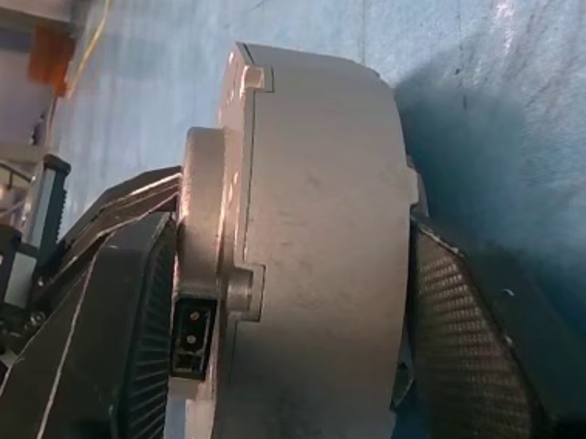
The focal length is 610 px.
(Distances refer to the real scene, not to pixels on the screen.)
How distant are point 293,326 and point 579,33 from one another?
0.066 m

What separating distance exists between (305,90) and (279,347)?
4.5 centimetres

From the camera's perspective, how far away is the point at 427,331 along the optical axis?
0.094 metres

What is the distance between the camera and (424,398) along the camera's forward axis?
0.317 feet

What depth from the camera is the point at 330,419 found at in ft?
0.314

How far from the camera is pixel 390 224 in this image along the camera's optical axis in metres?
0.097

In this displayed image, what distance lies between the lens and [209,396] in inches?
3.95

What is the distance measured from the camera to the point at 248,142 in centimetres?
9.7

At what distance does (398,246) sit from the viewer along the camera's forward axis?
0.315 ft

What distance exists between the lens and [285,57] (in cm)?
11.8

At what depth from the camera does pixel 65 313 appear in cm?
7.4

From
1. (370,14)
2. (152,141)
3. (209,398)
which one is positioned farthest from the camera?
(152,141)

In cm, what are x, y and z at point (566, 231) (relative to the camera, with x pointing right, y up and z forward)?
(4.1, -0.2, 9.9)

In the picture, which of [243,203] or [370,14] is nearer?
[243,203]

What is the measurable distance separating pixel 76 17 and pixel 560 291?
0.986m

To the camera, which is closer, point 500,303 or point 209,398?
point 500,303

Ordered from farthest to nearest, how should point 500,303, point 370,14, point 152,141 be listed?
point 152,141 > point 370,14 > point 500,303

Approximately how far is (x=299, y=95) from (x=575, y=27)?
0.046 meters

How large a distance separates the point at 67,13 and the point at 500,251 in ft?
3.421

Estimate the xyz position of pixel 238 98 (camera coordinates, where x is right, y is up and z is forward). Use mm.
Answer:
(-10, 22, 108)

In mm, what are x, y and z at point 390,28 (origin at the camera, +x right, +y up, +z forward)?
(24, 47, 151)

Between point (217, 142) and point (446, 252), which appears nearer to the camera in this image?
point (446, 252)

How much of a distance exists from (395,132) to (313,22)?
0.320ft
